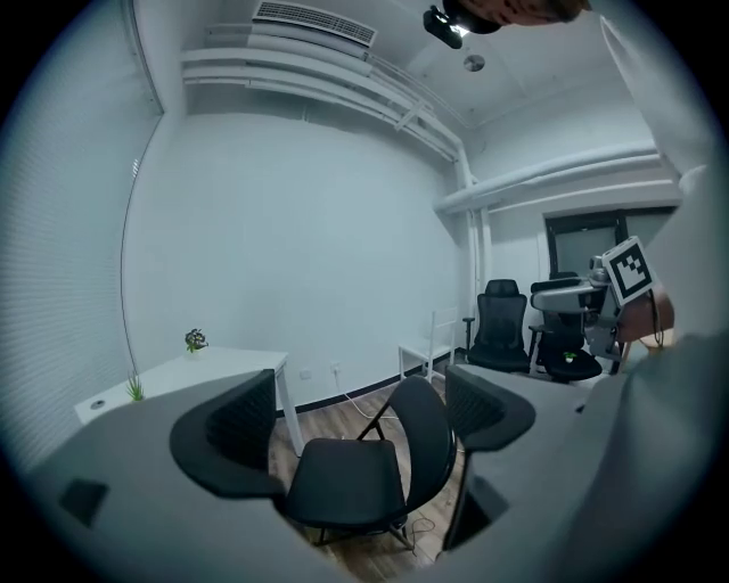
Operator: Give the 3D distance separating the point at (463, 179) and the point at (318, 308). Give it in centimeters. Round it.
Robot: roughly 229 centimeters
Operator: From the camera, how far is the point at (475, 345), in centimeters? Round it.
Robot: roughly 147 centimeters
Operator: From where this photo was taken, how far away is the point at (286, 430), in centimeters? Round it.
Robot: roughly 102 centimeters
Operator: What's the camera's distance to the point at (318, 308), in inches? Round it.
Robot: roughly 53 inches
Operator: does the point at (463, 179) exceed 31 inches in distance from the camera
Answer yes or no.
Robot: yes
